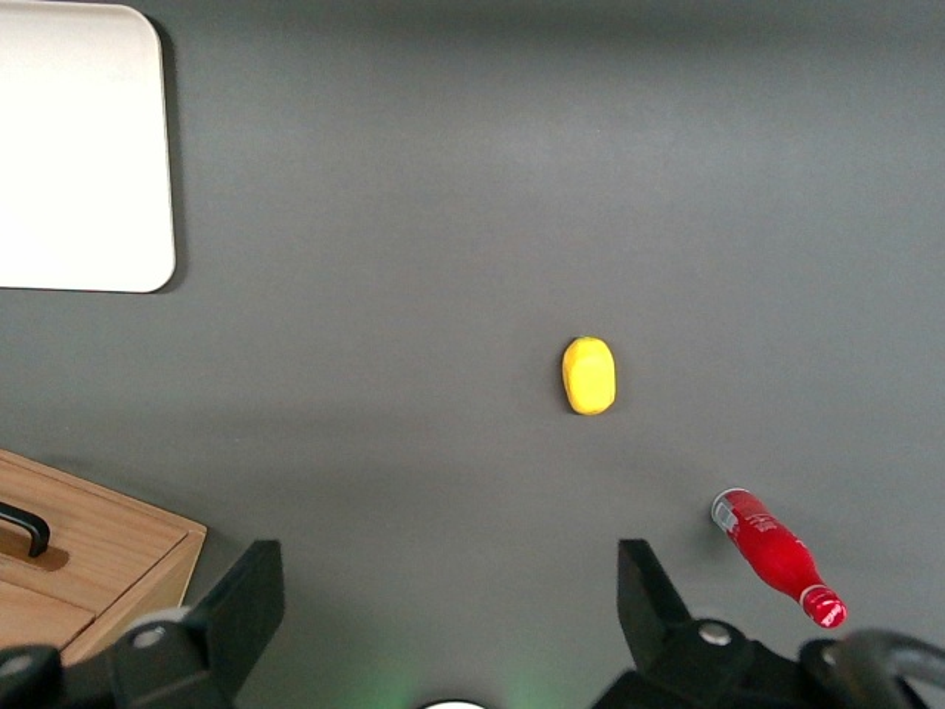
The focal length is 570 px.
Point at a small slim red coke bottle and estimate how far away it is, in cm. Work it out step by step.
Position in the image: (778, 557)
Edge pixels: (761, 578), (799, 539)
Span in the image = √((799 - 761)² + (578 - 539)²) = 54 px
Physical span ≈ 5.1 cm
Depth = focal length × physical span / span in the image = 570 × 5.1 / 54 = 53.8 cm
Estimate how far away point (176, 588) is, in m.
0.592
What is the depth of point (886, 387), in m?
0.608
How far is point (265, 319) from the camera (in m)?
0.587
